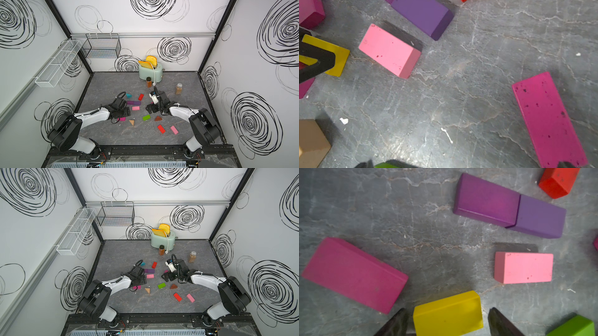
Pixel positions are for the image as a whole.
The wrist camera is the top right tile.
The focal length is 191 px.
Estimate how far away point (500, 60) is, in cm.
16.6
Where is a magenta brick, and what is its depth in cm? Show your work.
Location: (547, 123)
Opposite edges: (528, 132), (569, 117)
Size in the image = √((569 - 528)² + (132 - 117)²) = 44 px
Actual size ≈ 2.9 cm
Depth = focal length · actual size / size in the image = 191 · 2.9 / 44 = 12.6 cm
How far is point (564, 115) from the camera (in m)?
0.130
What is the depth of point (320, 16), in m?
0.237
